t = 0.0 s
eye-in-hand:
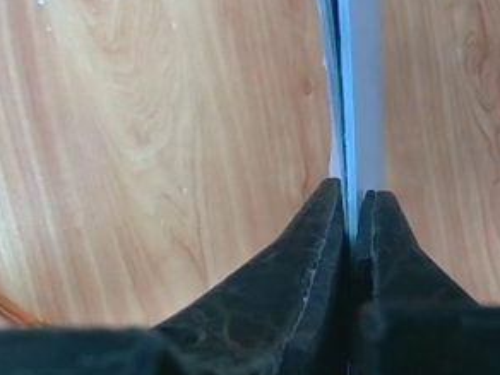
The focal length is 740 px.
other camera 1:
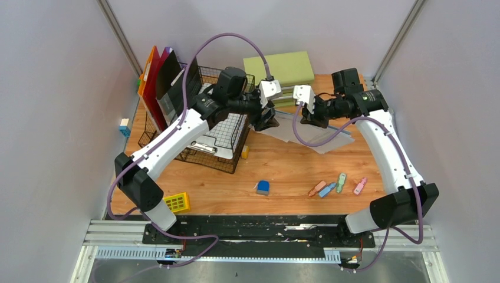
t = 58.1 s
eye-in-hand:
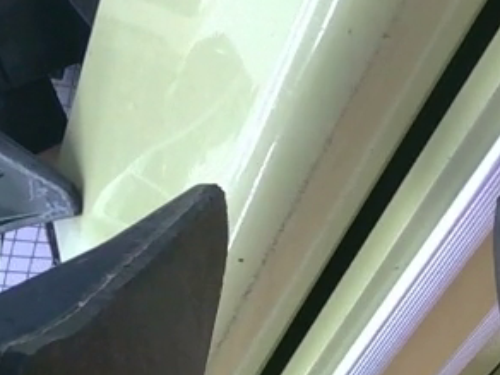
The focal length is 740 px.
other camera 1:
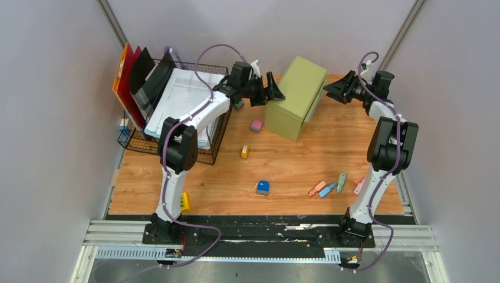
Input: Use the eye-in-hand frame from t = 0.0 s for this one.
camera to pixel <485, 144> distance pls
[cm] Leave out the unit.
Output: 40.7
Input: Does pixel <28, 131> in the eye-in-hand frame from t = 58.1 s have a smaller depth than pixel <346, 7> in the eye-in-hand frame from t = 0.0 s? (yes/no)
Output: no
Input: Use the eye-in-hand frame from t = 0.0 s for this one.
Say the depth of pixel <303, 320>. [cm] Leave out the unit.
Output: 8.4
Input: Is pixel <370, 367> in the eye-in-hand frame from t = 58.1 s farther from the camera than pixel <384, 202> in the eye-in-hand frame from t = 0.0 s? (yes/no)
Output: yes
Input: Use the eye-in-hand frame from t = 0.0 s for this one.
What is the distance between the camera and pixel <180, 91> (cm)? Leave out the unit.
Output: 39.4
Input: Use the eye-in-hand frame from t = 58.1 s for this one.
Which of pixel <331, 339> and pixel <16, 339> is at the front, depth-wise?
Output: pixel <16, 339>
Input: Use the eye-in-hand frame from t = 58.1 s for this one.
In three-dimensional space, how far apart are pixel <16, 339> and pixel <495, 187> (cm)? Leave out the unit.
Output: 11.4
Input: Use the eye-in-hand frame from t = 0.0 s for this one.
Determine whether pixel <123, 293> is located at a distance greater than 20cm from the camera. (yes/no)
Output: yes
